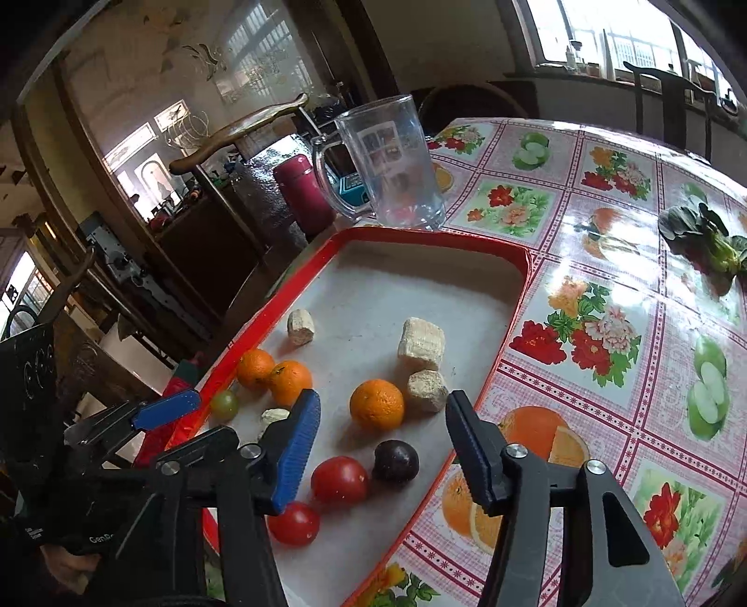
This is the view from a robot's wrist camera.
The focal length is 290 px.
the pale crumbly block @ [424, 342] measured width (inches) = 1.1
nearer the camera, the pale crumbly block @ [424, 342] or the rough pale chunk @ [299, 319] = pale crumbly block
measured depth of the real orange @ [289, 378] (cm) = 19.7
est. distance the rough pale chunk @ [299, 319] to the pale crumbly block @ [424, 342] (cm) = 11.7
